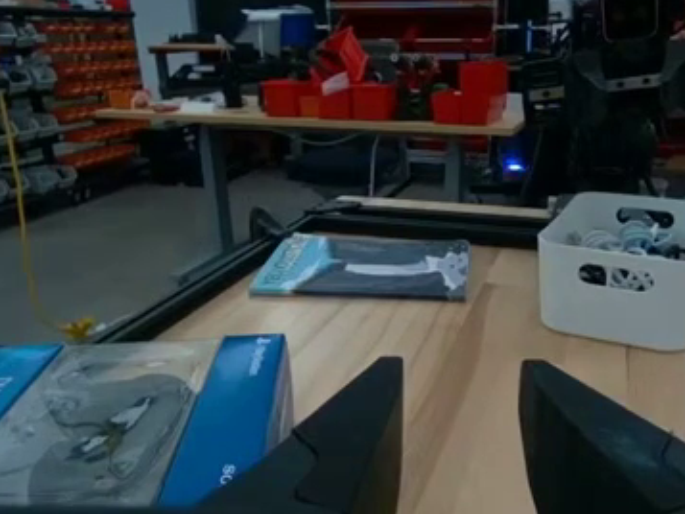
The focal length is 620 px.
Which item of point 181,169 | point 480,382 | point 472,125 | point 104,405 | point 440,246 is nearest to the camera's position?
point 104,405

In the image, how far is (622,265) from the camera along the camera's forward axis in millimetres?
463

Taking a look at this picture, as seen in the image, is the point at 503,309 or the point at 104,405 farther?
the point at 503,309

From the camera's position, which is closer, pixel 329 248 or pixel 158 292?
pixel 329 248

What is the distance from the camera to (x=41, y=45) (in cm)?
418.2

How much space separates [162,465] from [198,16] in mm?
5769

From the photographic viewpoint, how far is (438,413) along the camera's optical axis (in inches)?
16.54

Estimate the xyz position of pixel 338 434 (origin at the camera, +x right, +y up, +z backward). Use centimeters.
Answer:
(0.0, -2.1, -7.5)

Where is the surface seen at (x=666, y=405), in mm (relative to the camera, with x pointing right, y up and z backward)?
(228, -104, -409)

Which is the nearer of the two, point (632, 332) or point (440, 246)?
point (632, 332)

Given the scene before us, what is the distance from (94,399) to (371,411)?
305 mm

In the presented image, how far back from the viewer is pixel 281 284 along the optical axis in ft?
2.11

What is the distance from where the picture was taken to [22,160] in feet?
13.96

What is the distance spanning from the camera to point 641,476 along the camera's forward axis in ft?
0.20

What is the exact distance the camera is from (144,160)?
4.96 metres

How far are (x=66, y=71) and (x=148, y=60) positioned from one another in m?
0.99

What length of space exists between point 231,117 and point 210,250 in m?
1.05

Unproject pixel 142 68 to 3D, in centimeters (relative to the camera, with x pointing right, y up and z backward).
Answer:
(-155.5, 148.7, -517.8)

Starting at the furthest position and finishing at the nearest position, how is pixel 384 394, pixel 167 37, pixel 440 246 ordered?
1. pixel 167 37
2. pixel 440 246
3. pixel 384 394

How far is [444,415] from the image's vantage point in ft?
1.37

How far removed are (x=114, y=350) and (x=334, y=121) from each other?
2012mm

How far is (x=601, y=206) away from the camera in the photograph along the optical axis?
61.8 centimetres

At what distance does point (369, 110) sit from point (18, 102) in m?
2.81
